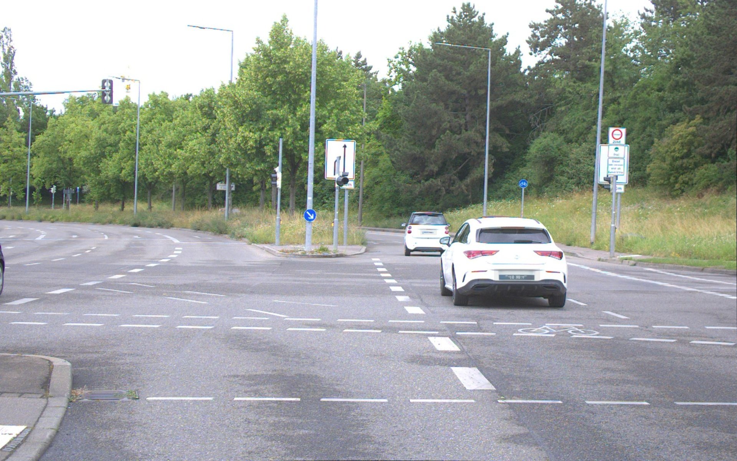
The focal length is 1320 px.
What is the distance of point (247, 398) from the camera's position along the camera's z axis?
10444mm

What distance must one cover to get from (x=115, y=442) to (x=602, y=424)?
11.1 ft

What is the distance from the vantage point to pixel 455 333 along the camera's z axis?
16.3m

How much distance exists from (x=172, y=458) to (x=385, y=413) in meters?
2.24

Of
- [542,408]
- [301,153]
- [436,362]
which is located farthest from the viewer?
[301,153]

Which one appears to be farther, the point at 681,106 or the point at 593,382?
the point at 681,106

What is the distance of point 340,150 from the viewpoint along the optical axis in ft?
175

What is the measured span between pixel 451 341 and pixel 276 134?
46488 millimetres

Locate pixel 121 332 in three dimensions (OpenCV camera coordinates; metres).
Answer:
(-2.90, 1.25, 15.58)

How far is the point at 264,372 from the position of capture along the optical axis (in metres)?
11.9

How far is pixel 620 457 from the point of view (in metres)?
8.14

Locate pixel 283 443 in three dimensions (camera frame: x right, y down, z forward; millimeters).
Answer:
(-530, 1381, 8395)

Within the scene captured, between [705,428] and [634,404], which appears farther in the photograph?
[634,404]

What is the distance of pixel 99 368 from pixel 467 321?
714 cm

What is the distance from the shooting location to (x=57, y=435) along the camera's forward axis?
28.2 ft

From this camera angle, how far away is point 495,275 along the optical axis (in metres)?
20.1

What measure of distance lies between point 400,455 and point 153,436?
172cm

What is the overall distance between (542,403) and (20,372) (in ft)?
14.0

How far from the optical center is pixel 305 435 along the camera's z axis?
8750 mm

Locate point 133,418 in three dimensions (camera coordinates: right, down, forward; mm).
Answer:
(-1653, 1366, 9367)

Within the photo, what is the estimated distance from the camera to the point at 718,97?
69.8m

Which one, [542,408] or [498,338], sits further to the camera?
[498,338]

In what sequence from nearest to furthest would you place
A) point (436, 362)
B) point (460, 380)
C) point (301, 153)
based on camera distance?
point (460, 380)
point (436, 362)
point (301, 153)
